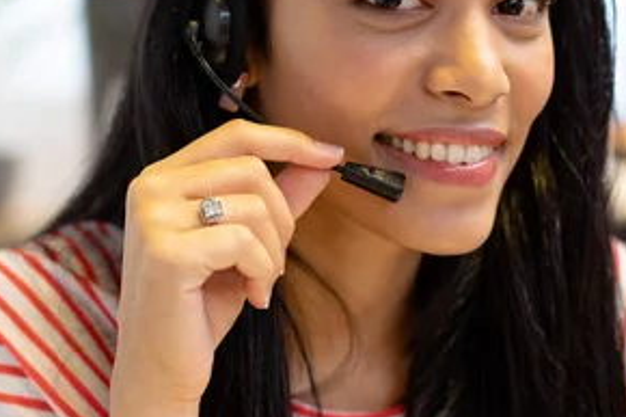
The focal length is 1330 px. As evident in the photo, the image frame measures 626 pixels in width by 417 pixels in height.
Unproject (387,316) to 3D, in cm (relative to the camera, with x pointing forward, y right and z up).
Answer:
(116, 6, -9)

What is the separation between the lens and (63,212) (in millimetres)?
1128

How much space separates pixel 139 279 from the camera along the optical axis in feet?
2.89

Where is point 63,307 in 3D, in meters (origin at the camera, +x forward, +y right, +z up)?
(1.02, -0.19, -0.08)

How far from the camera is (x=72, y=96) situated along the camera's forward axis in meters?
6.72

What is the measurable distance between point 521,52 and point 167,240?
11.9 inches

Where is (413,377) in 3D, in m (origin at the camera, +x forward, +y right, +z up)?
(1.13, 0.08, -0.14)

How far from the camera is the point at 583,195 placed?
3.75 ft

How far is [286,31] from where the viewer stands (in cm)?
98

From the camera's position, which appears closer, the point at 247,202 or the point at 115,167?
the point at 247,202

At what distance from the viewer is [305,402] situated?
1.08 m

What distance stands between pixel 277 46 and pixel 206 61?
0.18 feet

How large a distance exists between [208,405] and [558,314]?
1.03ft

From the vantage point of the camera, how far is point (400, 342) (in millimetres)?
1160

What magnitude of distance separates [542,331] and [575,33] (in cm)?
25

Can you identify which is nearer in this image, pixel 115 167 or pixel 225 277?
pixel 225 277

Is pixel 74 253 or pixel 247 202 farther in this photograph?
pixel 74 253

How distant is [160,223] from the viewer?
870mm

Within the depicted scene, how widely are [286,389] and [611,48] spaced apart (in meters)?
0.41

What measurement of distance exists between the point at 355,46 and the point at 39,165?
5.33m

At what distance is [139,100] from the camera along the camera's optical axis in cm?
105
